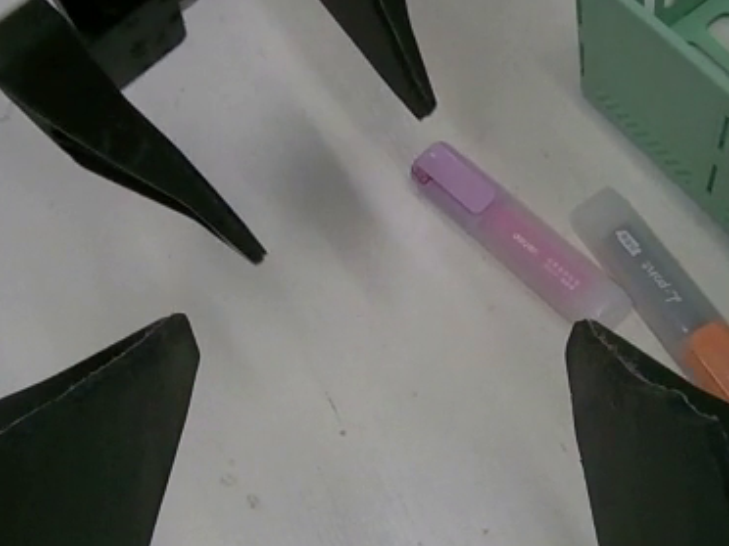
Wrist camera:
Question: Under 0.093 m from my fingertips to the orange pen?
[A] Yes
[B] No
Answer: B

